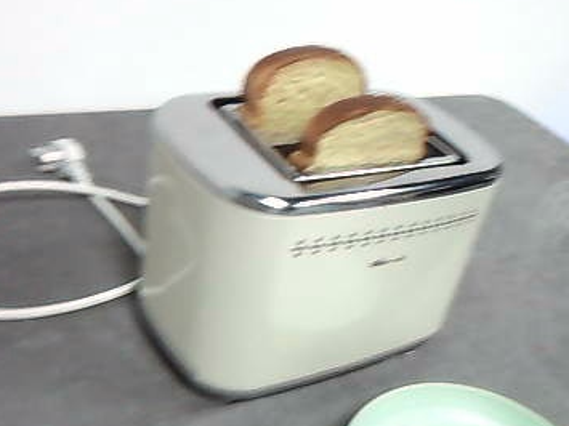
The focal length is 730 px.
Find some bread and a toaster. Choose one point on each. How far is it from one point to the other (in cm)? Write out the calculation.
Bread: pixel (300, 80), depth ~ 51.6 cm
Toaster: pixel (289, 277), depth ~ 47.2 cm
Gap across the image ~ 14.2 cm
Depth gap = 51.6 - 47.2 = 4.4 cm
Distance = sqrt(gap across the image**2 + depth gap**2) = sqrt(14.2**2 + 4.4**2) = 14.9 cm
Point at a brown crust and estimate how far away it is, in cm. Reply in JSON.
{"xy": [356, 106], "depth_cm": 45.9}
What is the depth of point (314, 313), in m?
0.511
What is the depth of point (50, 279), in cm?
60.6
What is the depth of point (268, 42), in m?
0.939
